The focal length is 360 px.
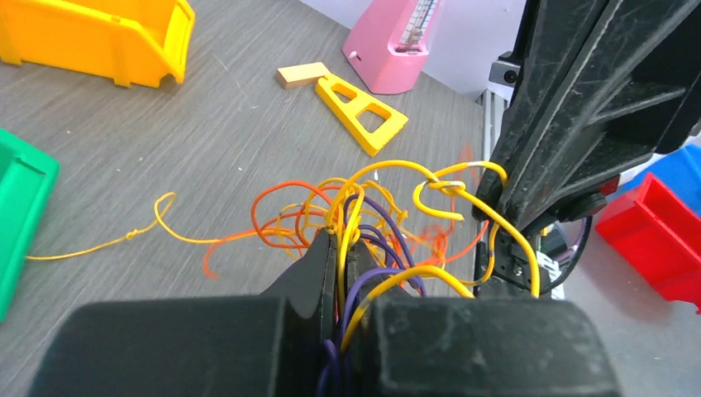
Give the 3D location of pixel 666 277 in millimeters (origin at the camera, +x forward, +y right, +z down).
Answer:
(525, 470, 116)

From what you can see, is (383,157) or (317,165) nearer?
(317,165)

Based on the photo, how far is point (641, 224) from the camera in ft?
1.699

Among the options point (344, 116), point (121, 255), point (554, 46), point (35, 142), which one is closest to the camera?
point (554, 46)

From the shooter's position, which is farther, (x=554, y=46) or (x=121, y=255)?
(x=121, y=255)

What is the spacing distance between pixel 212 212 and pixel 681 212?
69.0 centimetres

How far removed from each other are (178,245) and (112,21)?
0.671 ft

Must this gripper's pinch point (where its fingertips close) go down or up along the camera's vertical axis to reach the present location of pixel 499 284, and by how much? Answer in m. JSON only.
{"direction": "down", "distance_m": 0.083}

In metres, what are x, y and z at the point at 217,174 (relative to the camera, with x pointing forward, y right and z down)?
(0.358, -0.133, -0.025)

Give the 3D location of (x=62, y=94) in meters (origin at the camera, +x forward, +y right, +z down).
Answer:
(0.338, -0.276, -0.100)

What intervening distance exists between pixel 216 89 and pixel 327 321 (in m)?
0.401

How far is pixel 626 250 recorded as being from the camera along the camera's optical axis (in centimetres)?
55.1

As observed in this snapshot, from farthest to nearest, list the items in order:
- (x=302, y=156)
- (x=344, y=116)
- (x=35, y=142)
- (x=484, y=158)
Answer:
(x=484, y=158) > (x=344, y=116) > (x=302, y=156) > (x=35, y=142)

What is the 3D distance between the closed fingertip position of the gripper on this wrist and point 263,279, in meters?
0.193

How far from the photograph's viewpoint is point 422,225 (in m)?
0.430

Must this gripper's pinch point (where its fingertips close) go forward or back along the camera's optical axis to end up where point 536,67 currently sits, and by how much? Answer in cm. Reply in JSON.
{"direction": "back", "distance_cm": 5.2}

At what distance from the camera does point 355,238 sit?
0.423 feet

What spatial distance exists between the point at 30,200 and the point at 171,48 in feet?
0.673

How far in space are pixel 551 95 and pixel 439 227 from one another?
0.354 m

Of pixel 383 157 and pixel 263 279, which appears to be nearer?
pixel 263 279

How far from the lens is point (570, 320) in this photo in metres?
0.033

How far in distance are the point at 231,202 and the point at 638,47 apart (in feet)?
1.060

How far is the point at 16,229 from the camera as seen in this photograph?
0.233 metres

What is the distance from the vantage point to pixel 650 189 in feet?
1.876

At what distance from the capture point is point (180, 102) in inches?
15.26

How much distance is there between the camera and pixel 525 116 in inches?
3.77

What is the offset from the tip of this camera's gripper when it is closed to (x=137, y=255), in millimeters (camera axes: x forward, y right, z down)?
(139, -170, 27)
